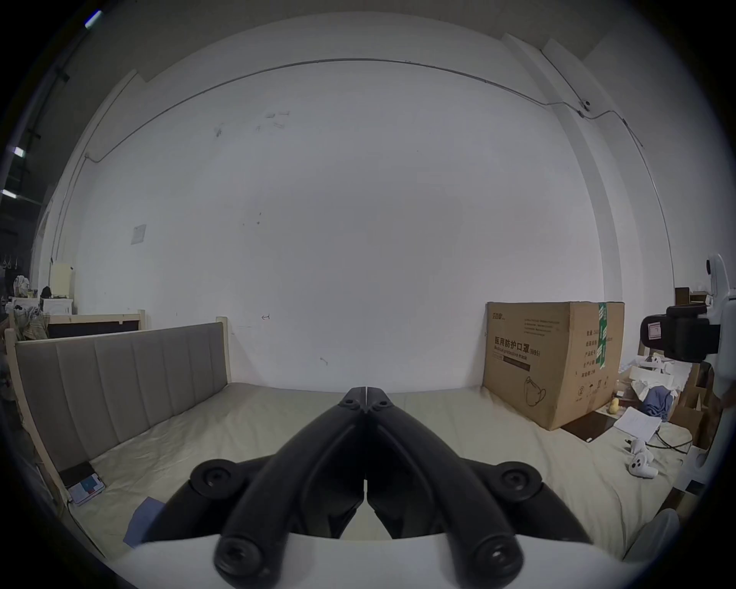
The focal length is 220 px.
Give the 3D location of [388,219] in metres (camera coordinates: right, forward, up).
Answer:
(0.109, 1.160, 0.424)

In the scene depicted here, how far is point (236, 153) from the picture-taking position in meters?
1.15

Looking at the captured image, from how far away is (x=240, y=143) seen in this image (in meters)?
1.16

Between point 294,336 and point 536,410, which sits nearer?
point 536,410

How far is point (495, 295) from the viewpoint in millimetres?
1164

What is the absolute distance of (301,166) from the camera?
1.16 meters

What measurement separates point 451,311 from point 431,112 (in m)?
1.45

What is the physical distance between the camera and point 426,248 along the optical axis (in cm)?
116.0

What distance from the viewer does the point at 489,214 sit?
1.18 m

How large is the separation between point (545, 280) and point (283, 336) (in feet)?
5.61

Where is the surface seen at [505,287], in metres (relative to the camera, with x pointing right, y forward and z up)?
(0.834, 1.166, 0.050)

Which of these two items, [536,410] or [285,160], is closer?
[536,410]

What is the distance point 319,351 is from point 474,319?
0.88 meters

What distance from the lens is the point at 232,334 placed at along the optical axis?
1107 millimetres

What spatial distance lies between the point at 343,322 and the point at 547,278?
54.63 inches

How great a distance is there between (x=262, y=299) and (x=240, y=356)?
367 millimetres

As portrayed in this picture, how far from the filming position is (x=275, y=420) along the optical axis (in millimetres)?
729

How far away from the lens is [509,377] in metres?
0.88

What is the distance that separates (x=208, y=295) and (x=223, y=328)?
24.1 centimetres

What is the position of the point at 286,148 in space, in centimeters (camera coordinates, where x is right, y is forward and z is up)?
(-54.2, 116.2, 97.0)
